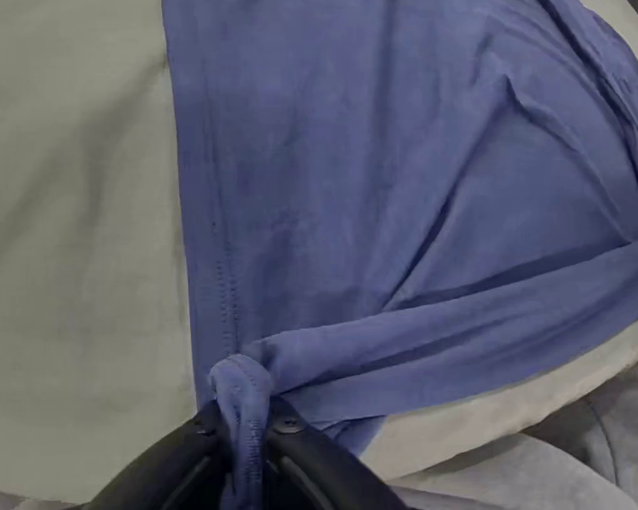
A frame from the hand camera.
the point at (517, 260) depth beyond the point at (146, 81): 47 mm
measured distance the point at (45, 8) to the point at (62, 57): 59 mm
the point at (62, 57) observed depth: 139 mm
depth reading for the point at (182, 40): 162 mm
